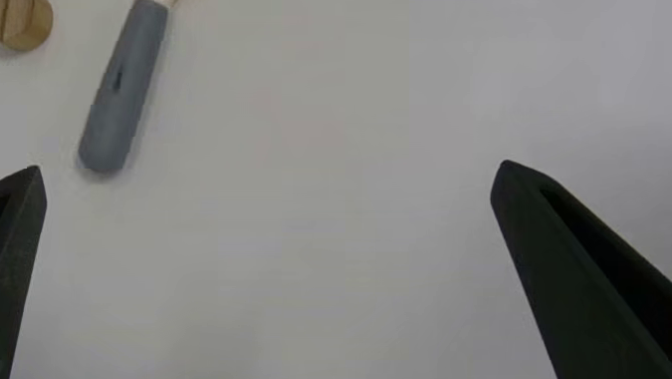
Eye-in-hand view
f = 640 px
### Distance of the peeler at x=149, y=20 from the lens?
298 mm.

### Distance of the spot at pixel x=36, y=313 from the lens?
307 mm.

### Distance of the cylinder at x=14, y=14 from the lens?
296 mm.

### Distance of the spot at pixel x=393, y=52 from the lens?
312 mm.

